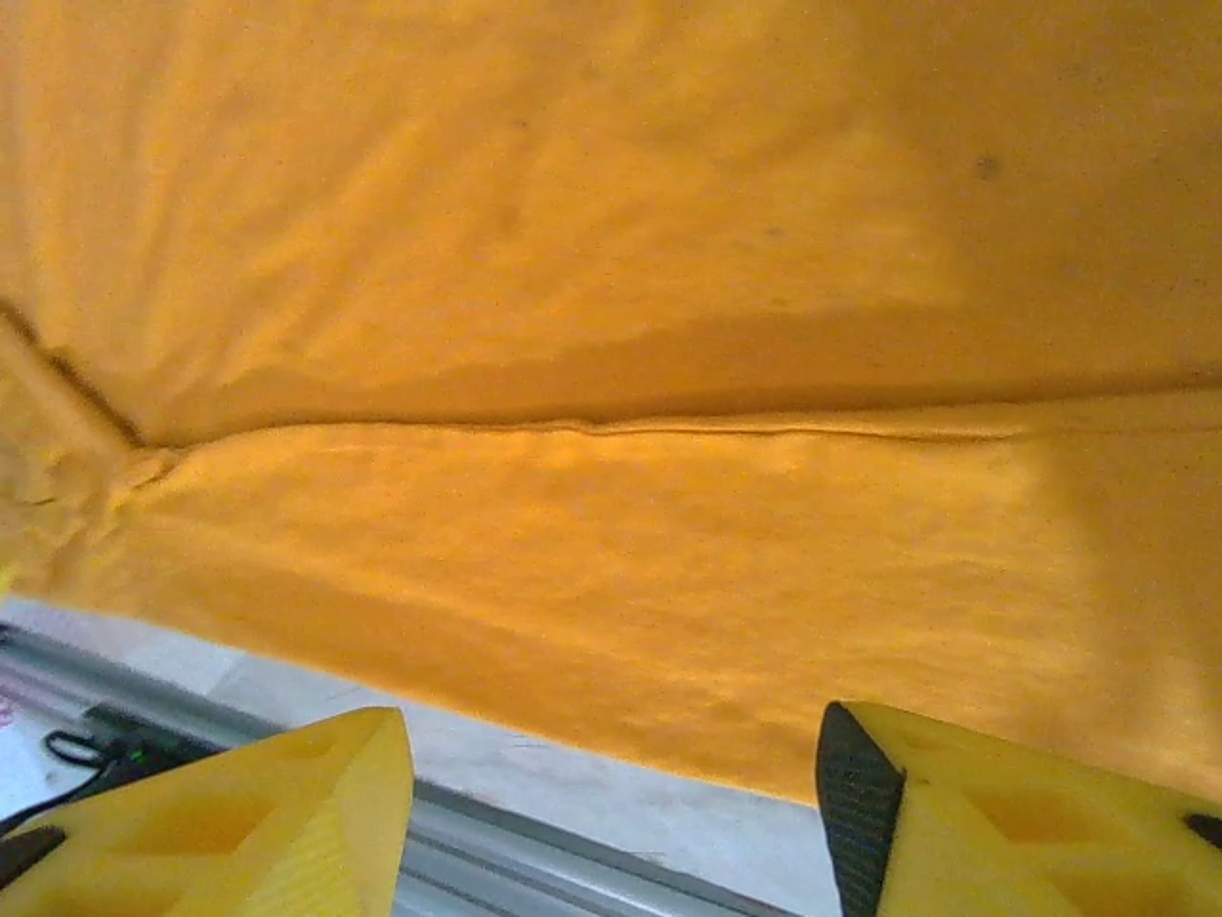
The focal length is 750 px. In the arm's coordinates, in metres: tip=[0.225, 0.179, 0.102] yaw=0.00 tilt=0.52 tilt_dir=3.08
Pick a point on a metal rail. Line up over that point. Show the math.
Metal rail: at (535, 851)
Spot straight below the gripper: (815, 470)
Offset right in the picture ≈ -0.095 m
Offset up in the picture ≈ -0.196 m
Picture right, in the arm's axes = (cos(yaw), sin(yaw)) = (cos(0.00), sin(0.00)) = (1.000, 0.000)
Picture up, in the arm's axes = (-sin(yaw), cos(yaw)) = (0.000, 1.000)
Move = offset right · picture right + offset up · picture up = -0.095 · (1.000, 0.000) + (-0.196) · (0.000, 1.000) = (-0.095, -0.196) m
Target = tip + move = (0.225, 0.179) + (-0.095, -0.196) = (0.130, -0.017) m
Distance to move = √((-0.095)² + (-0.196)²) = 0.218 m
Lined up already (within 0.02 m)? 0.218 ≥ 0.02, so no
